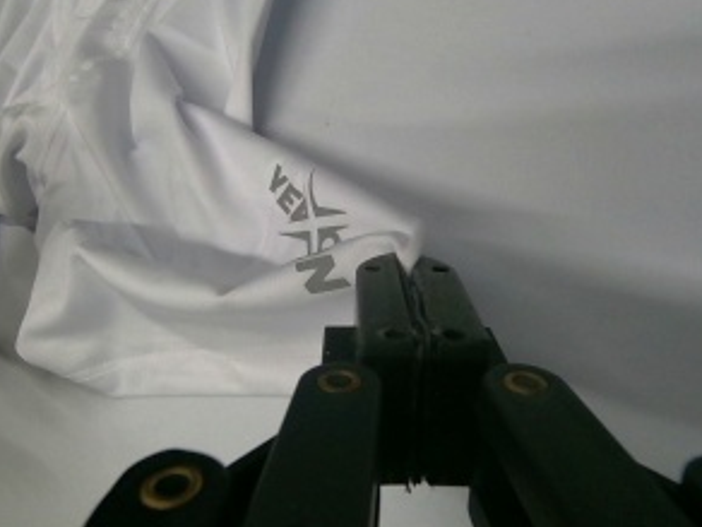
Seen from the camera, the leg at (x=138, y=210) lies at a depth of 21.1 centimeters.
The distance separating the leg at (x=138, y=210) and the surface at (x=6, y=73) is roughly 23.9 centimeters.
In the depth comparison of the surface at (x=501, y=323) and the grey logo at (x=308, y=227), the closer one is the surface at (x=501, y=323).
The z-distance from the camera to the surface at (x=234, y=133) is 18.3 centimeters.
The actual distance between the grey logo at (x=308, y=227) and the surface at (x=234, y=133) is close to 5.4 centimeters.
